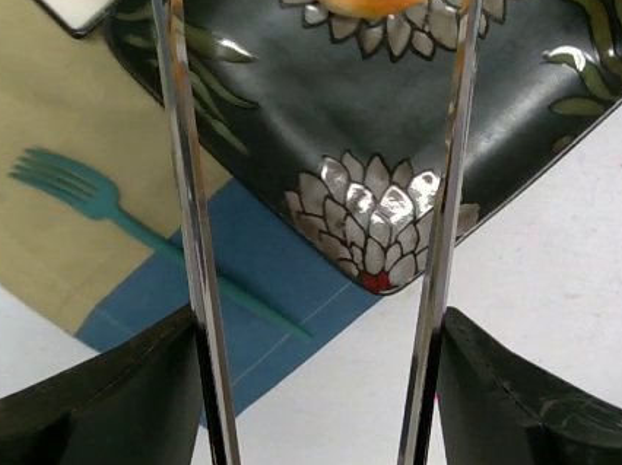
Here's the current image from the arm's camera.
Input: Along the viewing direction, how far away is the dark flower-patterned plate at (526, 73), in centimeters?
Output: 27.5cm
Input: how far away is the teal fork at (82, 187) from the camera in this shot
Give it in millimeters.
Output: 290mm
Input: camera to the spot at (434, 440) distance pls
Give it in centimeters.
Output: 37.8cm
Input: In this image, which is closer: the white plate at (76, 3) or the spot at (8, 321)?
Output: The white plate at (76, 3)
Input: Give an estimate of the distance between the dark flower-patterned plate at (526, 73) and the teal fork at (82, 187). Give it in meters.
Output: 0.225m
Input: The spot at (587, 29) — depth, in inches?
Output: 10.5in
